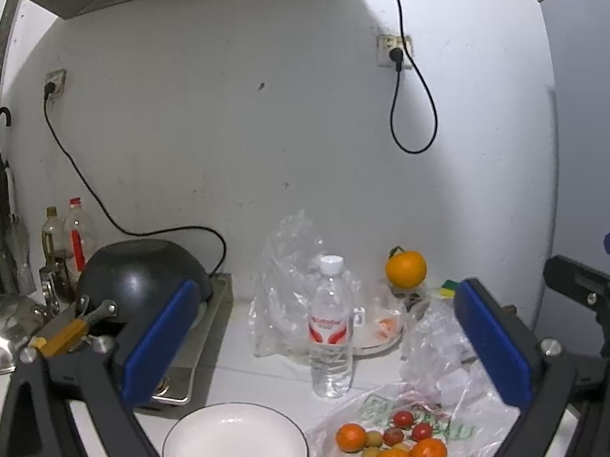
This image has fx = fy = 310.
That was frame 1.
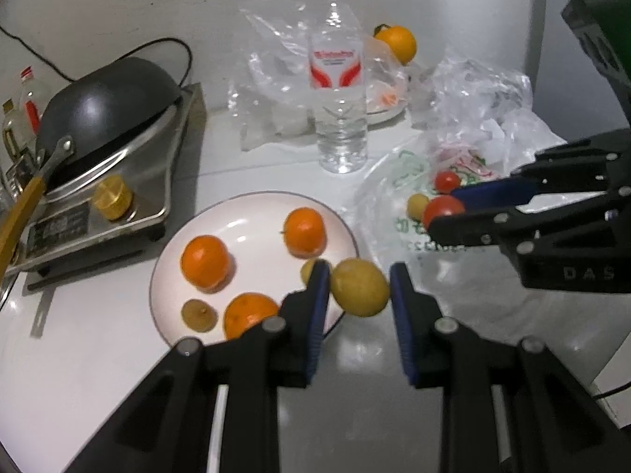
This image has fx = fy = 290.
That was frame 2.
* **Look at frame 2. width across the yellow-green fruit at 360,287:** 23 millimeters
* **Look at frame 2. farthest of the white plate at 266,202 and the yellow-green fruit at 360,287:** the white plate
